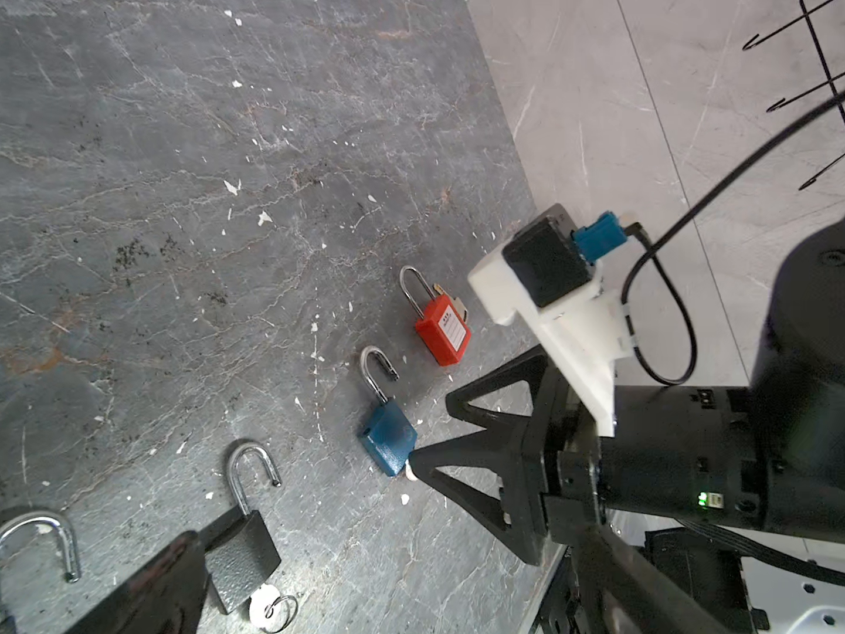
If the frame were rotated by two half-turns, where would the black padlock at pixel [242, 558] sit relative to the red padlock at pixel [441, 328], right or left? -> Left
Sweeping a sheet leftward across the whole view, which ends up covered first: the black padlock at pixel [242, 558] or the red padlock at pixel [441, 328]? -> The red padlock
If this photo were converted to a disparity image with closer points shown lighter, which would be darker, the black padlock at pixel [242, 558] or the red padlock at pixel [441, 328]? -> The red padlock
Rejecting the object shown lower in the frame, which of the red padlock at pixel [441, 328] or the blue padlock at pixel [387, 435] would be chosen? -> The red padlock
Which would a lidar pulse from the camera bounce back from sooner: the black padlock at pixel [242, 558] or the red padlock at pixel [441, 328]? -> The black padlock
